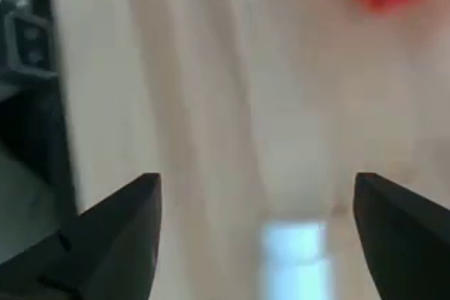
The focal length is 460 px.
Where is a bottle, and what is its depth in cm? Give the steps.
Position in the image: (296, 285)
Endpoints: (263, 287), (333, 287)
Span in pixels = 333 - 263 = 70 px
Real span ≈ 4.0 cm
Depth = focal length × real span / span in pixels = 460 × 4.0 / 70 = 26.3 cm
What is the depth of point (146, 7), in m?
0.34
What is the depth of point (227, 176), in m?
0.32
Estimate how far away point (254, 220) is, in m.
0.31
